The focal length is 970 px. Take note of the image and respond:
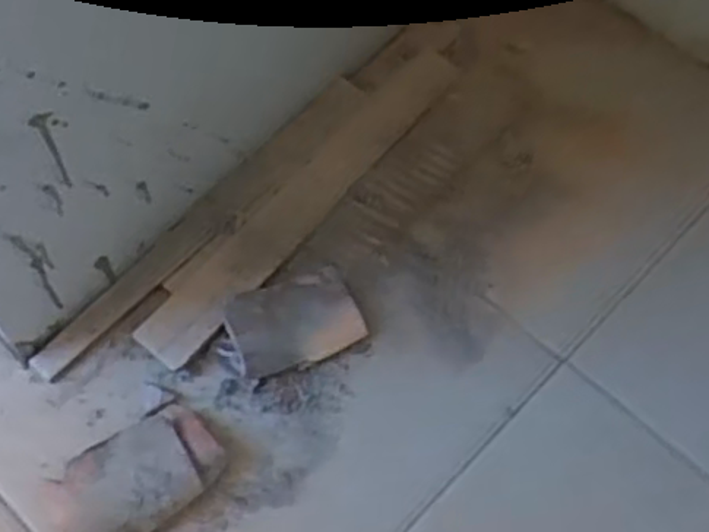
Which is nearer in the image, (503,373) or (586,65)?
(503,373)

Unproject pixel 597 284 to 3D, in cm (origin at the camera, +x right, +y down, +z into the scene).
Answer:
(15.2, 1.1, 61.4)

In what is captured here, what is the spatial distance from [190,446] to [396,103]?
10.61 inches

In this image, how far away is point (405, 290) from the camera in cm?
61.5

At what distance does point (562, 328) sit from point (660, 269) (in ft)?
0.260

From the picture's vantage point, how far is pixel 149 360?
592 mm

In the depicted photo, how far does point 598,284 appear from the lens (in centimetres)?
61.4

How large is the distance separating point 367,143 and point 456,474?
0.225 metres

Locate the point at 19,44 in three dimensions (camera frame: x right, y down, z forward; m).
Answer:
(-0.148, -0.098, 0.424)

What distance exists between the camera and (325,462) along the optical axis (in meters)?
0.570

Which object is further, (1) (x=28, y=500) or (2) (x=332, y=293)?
(2) (x=332, y=293)

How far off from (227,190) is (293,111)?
70 mm

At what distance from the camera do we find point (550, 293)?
0.612m

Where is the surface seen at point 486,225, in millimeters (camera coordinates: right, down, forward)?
(85, -26, 634)

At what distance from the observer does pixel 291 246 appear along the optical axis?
0.621 m

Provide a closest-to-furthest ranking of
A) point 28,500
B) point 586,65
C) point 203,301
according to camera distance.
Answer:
point 28,500
point 203,301
point 586,65

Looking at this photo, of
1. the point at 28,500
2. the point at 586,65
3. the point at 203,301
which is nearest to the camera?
the point at 28,500

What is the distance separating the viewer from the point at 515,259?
622 millimetres

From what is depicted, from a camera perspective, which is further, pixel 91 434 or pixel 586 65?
pixel 586 65

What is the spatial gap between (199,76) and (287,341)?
0.164 metres

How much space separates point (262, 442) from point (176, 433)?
5.1cm

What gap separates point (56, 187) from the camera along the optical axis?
50.7 centimetres

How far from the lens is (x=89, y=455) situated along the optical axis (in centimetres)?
55.6
